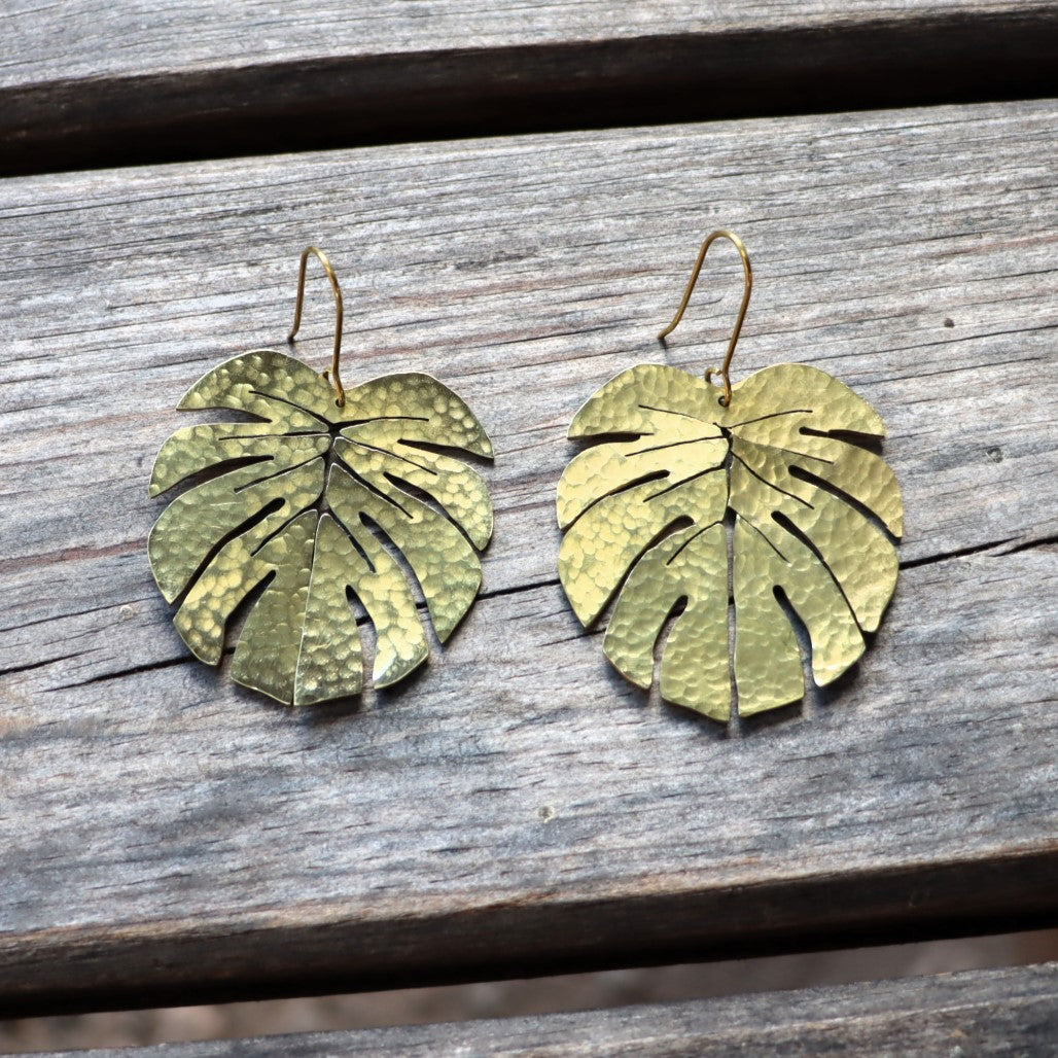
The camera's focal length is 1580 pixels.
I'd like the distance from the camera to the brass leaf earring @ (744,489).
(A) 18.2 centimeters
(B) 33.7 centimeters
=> (A) 18.2 centimeters
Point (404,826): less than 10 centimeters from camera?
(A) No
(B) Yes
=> (A) No
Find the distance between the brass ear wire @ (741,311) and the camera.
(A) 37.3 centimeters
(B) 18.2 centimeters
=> (B) 18.2 centimeters
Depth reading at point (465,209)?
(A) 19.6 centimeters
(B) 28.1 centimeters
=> (A) 19.6 centimeters
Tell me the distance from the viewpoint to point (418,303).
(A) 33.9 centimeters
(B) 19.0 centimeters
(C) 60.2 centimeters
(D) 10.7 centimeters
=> (B) 19.0 centimeters
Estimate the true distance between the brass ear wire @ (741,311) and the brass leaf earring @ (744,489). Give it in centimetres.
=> 2.0 centimeters
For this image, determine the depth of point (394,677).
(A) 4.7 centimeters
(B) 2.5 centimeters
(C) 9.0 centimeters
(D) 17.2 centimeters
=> (D) 17.2 centimeters
